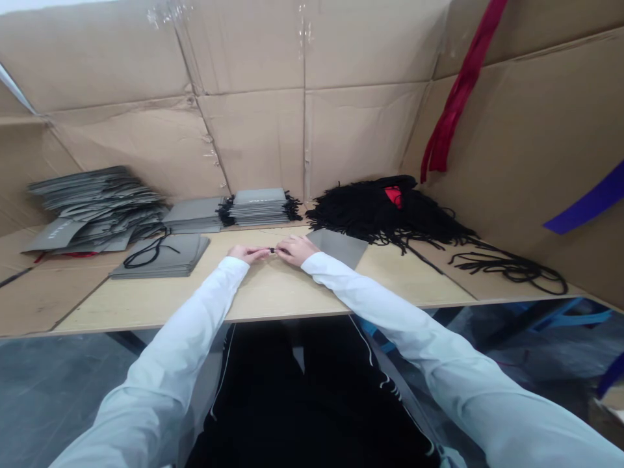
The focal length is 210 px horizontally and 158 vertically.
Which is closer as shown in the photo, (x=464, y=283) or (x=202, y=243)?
(x=464, y=283)

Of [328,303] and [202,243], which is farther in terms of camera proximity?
[202,243]

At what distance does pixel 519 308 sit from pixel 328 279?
1236 mm

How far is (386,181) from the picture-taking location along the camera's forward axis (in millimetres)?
671

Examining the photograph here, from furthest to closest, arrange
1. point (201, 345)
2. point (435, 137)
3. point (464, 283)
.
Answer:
point (435, 137) → point (464, 283) → point (201, 345)

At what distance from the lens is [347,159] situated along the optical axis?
28.66 inches

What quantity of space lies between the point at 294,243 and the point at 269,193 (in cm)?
41.2

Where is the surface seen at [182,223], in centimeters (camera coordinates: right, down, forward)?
(-38.7, -4.3, 55.3)

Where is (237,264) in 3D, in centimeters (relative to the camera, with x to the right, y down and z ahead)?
(-14.0, 7.7, 36.8)

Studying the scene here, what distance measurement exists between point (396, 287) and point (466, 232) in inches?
12.20

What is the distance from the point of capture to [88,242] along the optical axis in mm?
427

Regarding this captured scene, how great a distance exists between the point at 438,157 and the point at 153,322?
2.565 ft

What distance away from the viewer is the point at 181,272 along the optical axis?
1.310ft

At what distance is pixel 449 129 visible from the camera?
542 millimetres

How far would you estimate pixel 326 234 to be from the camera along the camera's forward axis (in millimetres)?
554

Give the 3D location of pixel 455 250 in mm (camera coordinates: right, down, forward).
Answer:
(306, 47, 517)

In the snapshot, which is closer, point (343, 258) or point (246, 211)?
point (343, 258)

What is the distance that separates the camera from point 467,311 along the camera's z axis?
1014 millimetres

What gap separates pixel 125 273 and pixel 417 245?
66.9 centimetres

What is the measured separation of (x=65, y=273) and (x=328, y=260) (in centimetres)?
58.0

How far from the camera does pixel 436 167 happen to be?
60.6 cm

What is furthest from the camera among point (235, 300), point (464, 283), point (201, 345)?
point (464, 283)

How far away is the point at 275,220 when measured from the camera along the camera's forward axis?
25.42 inches
